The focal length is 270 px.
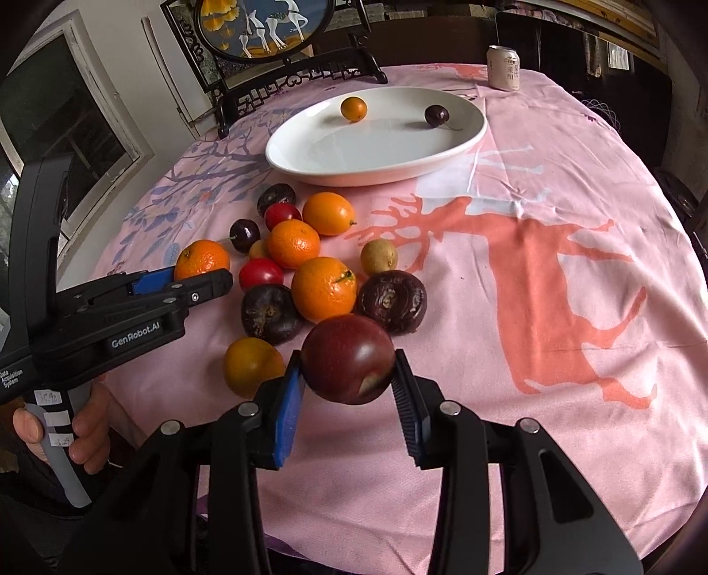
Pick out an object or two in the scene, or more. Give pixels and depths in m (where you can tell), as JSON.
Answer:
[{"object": "drink can", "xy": [503, 68]}, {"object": "dark red plum", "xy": [348, 359], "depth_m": 0.097}, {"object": "orange-yellow fruit", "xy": [252, 364], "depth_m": 0.132}]

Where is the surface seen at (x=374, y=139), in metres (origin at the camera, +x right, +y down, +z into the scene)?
(0.028, -0.175, 0.284)

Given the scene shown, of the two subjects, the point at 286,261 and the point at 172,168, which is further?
the point at 172,168

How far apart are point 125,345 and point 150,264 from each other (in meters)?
0.245

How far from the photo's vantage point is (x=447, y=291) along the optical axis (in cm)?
16.4

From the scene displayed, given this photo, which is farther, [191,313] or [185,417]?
[191,313]

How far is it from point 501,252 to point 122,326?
22.2 cm

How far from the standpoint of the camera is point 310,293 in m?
0.150

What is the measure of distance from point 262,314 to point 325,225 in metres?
0.082

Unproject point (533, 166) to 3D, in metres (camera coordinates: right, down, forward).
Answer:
(0.184, -0.122, 0.208)

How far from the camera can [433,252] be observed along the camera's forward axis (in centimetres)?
18.0

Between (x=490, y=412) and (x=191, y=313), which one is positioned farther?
(x=191, y=313)

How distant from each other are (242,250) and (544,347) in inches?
9.32

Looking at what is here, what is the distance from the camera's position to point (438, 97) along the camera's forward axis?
0.288 m

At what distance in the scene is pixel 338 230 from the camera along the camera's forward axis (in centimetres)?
20.3

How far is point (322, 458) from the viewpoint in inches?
4.64

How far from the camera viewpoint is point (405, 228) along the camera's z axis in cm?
20.4

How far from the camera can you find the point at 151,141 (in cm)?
96.3
